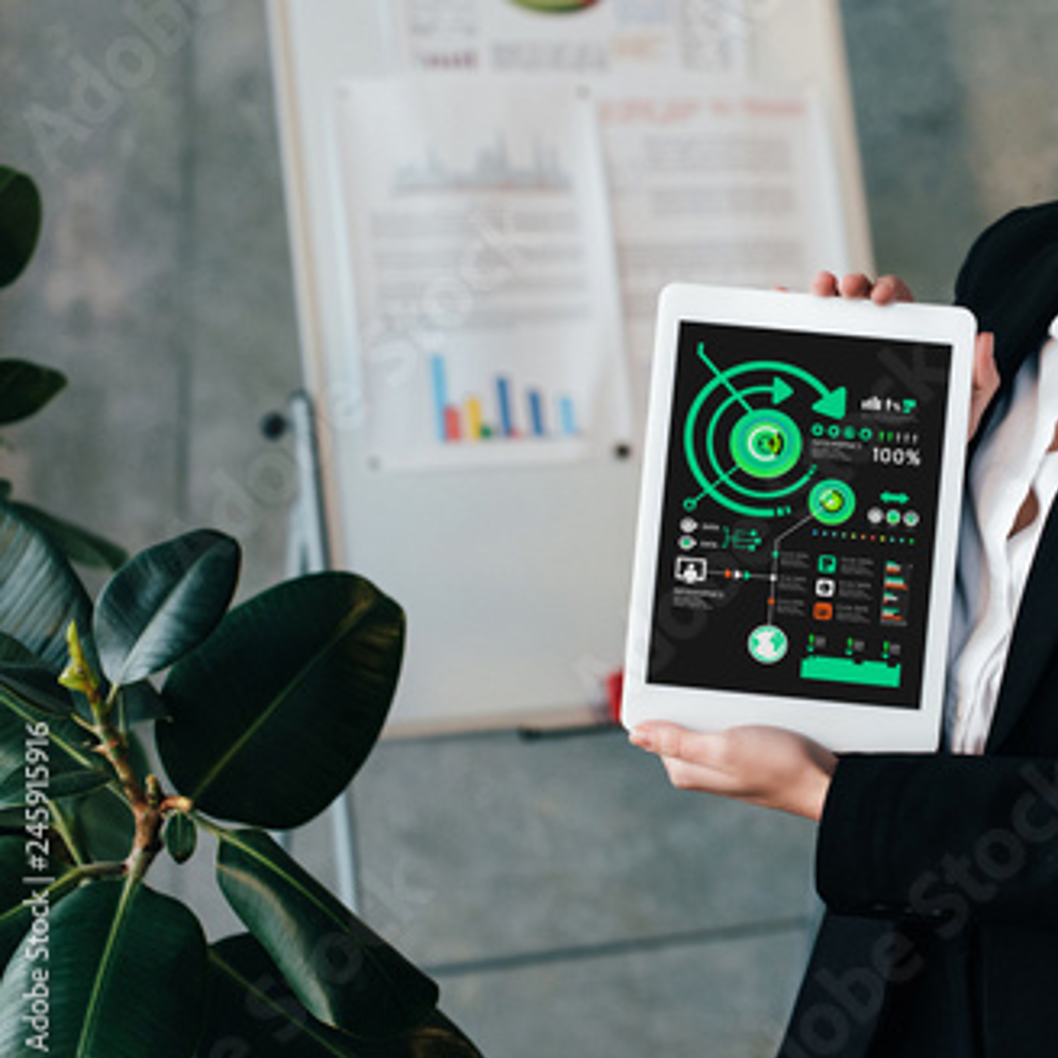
Guess the length of the paper chart on board located at [479, 275]. [metres] Round it. Reply in plain English.
Answer:
I make the paper chart on board located at [479, 275] about 0.3 m.
Which one is more distant from the lens: the digital tablet or the paper chart on board located at [479, 275]? Reply in plain English.
Answer:
The paper chart on board, it's more distant.
Width across the paper chart on board located at [479, 275], please. [metres] Round it. Reply in plain English.
Answer:
It's about 0.2 m across.
Does the digital tablet measure less than 0.1 m from side to side?
Answer:
No
